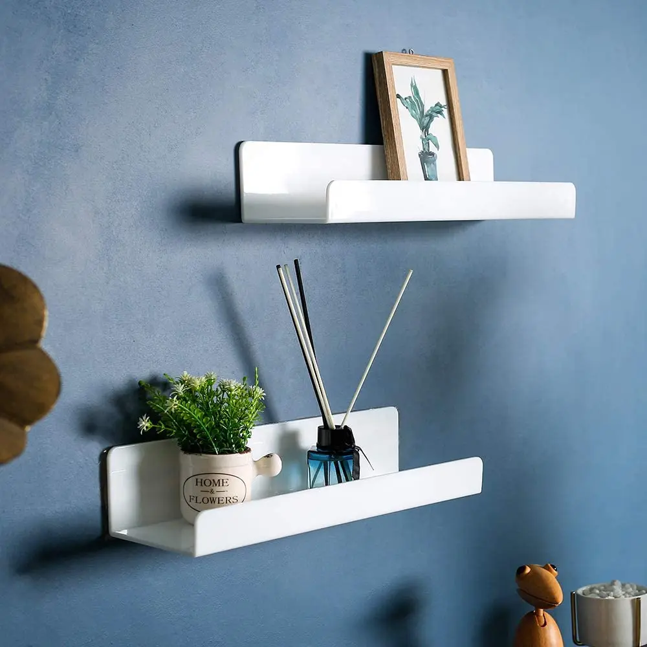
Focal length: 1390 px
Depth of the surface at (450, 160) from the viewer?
Roughly 161.8 centimeters.
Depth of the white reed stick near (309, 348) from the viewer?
Roughly 150.7 centimeters.
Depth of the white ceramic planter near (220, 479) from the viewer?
Roughly 139.9 centimeters.
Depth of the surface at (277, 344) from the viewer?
Roughly 154.0 centimeters.
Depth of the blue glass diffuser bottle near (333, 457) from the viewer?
Roughly 149.6 centimeters.
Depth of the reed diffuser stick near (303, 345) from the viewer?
Roughly 150.3 centimeters.
